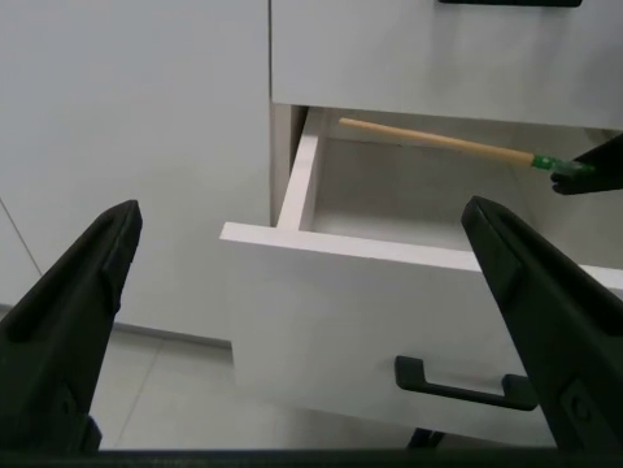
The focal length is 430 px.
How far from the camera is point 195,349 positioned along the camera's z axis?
30.42 inches

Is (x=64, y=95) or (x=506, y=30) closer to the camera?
(x=506, y=30)

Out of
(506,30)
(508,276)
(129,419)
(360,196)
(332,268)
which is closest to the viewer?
(508,276)

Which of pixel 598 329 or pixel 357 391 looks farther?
pixel 357 391

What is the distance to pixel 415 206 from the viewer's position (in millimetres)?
592

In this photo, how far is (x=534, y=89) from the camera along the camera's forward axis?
1.310 ft

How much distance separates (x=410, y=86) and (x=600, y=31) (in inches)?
5.87

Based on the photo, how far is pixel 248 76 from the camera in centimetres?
41.1

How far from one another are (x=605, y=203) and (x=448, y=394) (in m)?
0.262

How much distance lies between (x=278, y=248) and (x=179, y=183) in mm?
272

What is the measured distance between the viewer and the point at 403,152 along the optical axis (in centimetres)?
67.6

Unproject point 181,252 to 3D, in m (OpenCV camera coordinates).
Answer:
(-0.182, 0.026, 0.575)

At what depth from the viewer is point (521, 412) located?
36.5 centimetres

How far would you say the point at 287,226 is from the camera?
0.348 meters

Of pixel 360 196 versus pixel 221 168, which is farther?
pixel 360 196

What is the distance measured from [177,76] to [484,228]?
37.9 centimetres

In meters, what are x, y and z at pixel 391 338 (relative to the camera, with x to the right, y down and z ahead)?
(0.059, 0.079, 0.324)

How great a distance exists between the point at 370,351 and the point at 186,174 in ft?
0.971

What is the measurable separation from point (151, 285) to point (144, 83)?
0.315 meters

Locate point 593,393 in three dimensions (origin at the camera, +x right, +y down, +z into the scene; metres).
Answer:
(0.051, 0.029, 0.082)

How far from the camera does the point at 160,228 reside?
1.801 feet

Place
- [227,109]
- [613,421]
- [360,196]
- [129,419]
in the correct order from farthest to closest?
1. [129,419]
2. [360,196]
3. [227,109]
4. [613,421]

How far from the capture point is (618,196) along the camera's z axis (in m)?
0.428
